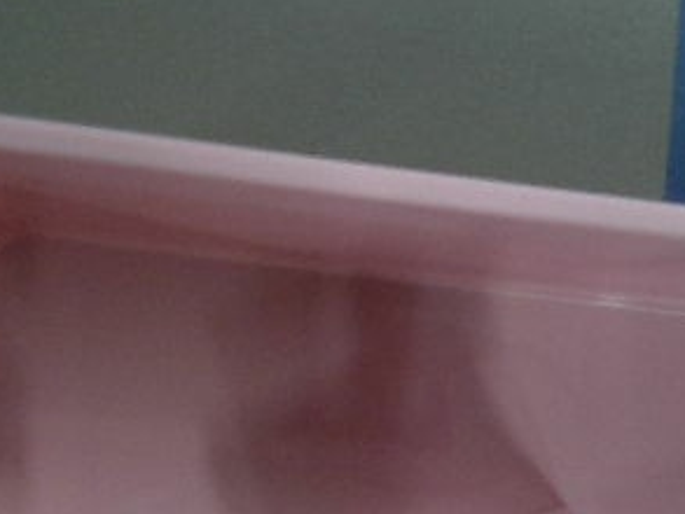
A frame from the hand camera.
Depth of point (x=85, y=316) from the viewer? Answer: 24.3 cm
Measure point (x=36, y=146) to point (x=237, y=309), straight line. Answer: 10.4 cm
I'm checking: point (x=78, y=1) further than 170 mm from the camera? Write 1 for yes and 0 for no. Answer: 1
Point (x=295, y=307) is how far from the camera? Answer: 24.2 cm
